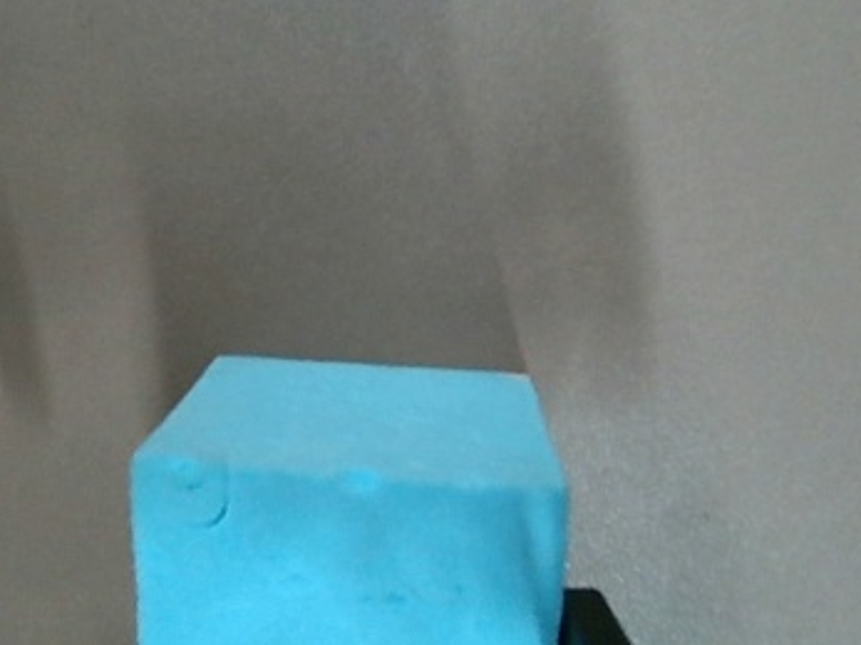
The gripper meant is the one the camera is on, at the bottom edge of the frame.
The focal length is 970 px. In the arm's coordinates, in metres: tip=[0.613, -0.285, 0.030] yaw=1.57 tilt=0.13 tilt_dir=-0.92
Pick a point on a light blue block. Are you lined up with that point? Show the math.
Light blue block: pixel (353, 524)
Spot straight below the gripper: (270, 637)
Offset right in the picture: about 0.017 m
Offset up in the picture: about 0.032 m
Picture right, in the arm's axes = (cos(yaw), sin(yaw)) = (cos(1.57), sin(1.57)) = (0.001, 1.000)
Picture up, in the arm's axes = (-sin(yaw), cos(yaw)) = (-1.000, 0.001)
Move = offset right * picture right + offset up * picture up = 0.017 * (0.001, 1.000) + 0.032 * (-1.000, 0.001) = (-0.032, 0.017) m
Target = tip + move = (0.613, -0.285) + (-0.032, 0.017) = (0.581, -0.268) m
Distance to move = sqrt((-0.032)^2 + 0.017^2) = 0.036 m
Lined up (within 0.02 m)? 0.036 >= 0.02, so no
